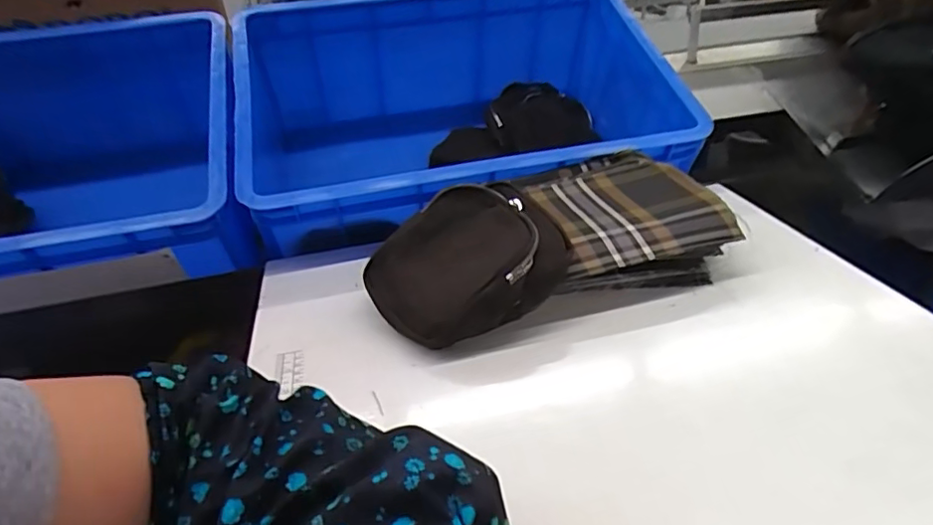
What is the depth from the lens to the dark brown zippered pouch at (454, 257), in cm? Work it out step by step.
Opposite edges: (394, 329), (538, 205)
True size parallel to the image plane ≈ 16.5 cm
Apparent size = √((538 - 394)² + (329 - 205)²) = 190 px
Focal length ≈ 570 px
Distance = focal length · true size / apparent size = 570 · 16.5 / 190 = 49.5 cm
